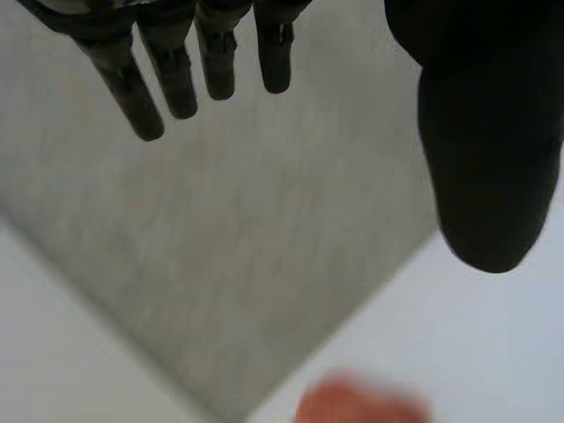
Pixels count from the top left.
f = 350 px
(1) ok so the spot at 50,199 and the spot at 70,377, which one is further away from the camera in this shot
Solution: The spot at 50,199
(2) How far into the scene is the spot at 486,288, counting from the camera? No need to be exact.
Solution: 0.41 meters
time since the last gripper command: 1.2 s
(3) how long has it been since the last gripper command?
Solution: 1.2 seconds
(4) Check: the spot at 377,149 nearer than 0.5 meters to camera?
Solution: No
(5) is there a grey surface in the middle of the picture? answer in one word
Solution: yes
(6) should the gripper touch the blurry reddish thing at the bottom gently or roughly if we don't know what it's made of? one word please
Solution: gently
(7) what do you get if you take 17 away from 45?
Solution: 45 minus 17 is 28.
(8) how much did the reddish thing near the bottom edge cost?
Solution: i can't tell its price from a photo.
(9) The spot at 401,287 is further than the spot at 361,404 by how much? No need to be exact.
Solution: 0.22 meters
